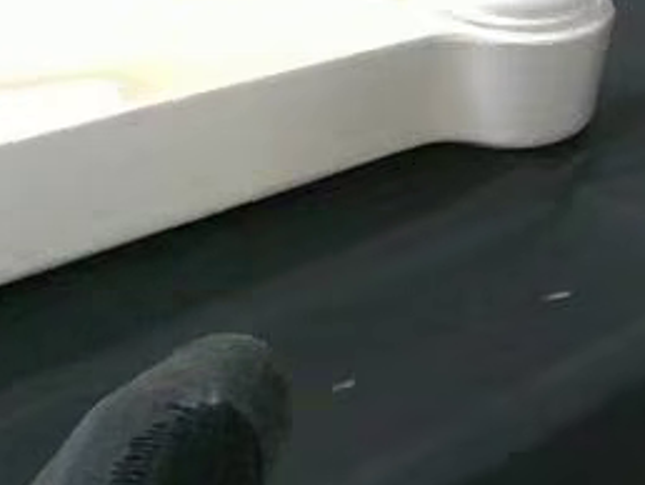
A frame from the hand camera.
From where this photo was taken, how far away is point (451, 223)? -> Estimated at 29.7 cm.
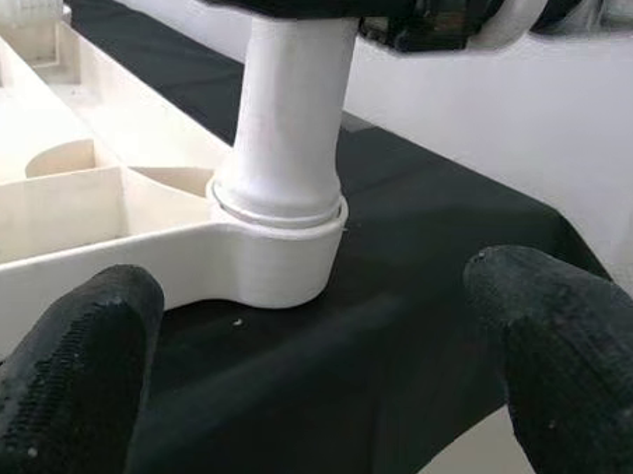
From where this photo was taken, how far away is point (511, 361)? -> Estimated at 8.3 cm.
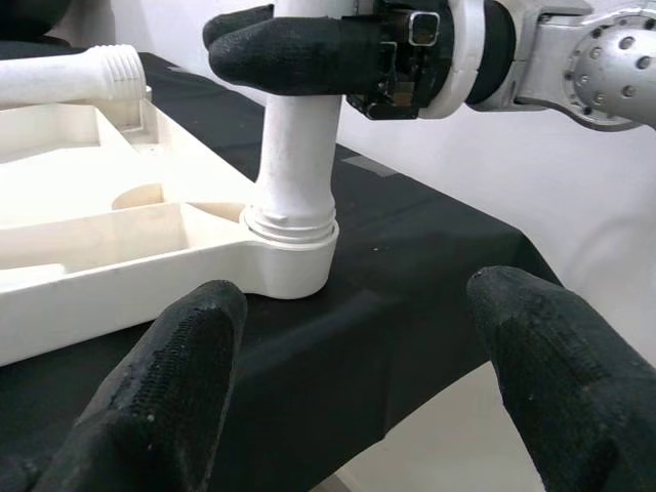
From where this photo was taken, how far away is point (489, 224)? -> Estimated at 38.7 cm.
